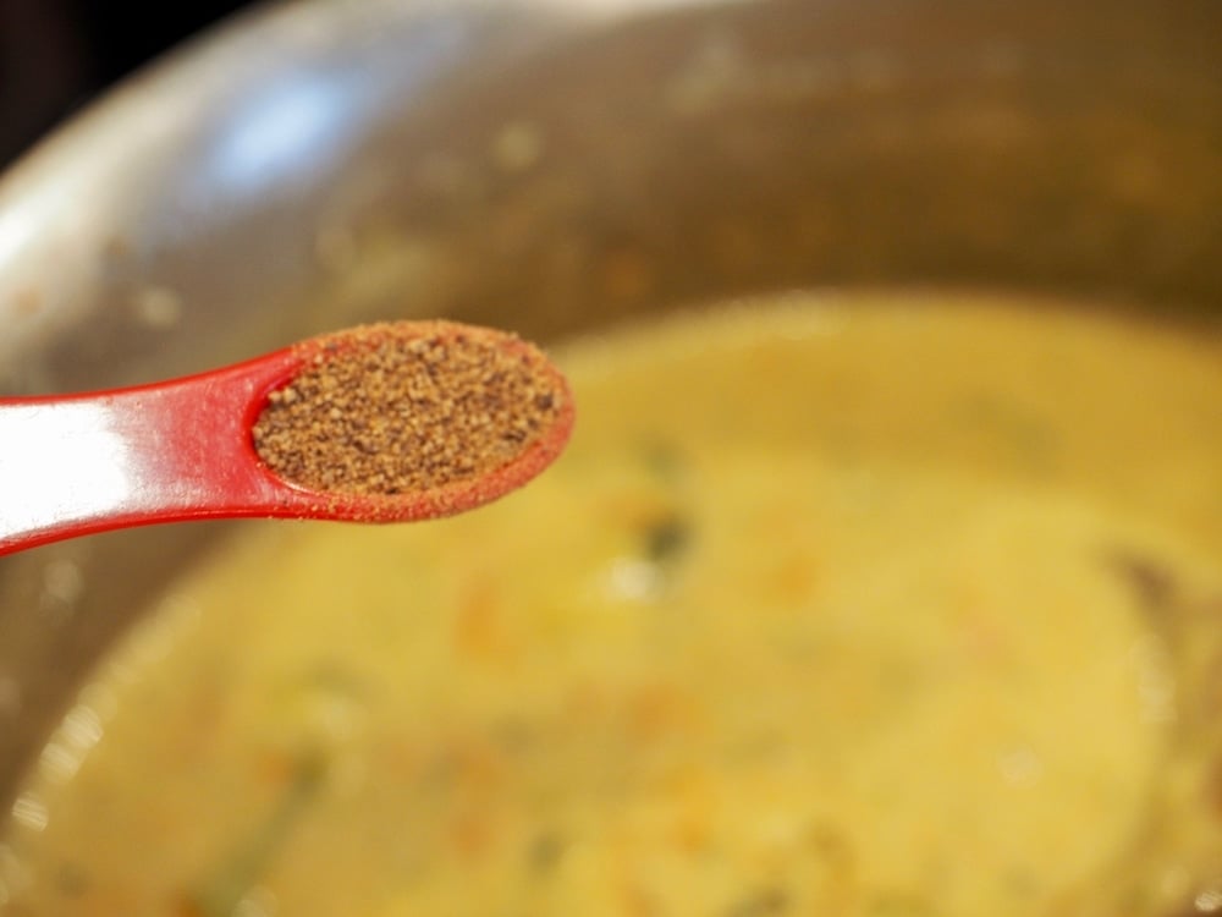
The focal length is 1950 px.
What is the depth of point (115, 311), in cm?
20.5
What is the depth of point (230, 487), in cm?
15.3
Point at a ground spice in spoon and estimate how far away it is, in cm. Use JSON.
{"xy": [407, 410], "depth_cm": 15.7}
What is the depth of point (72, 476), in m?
0.153
